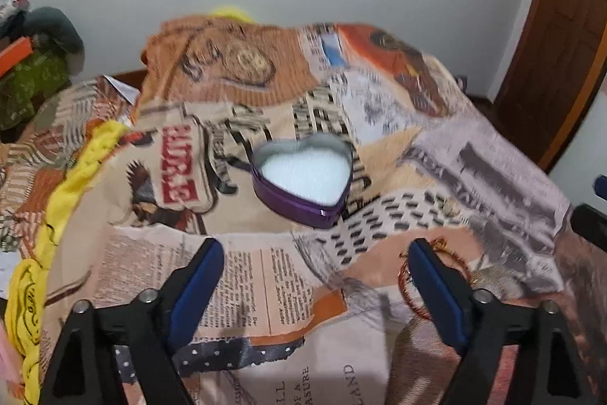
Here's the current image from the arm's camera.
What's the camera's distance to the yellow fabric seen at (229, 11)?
111.1 centimetres

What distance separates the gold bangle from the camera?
17.9 centimetres

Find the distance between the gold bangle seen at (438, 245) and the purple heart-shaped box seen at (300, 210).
11.8 centimetres

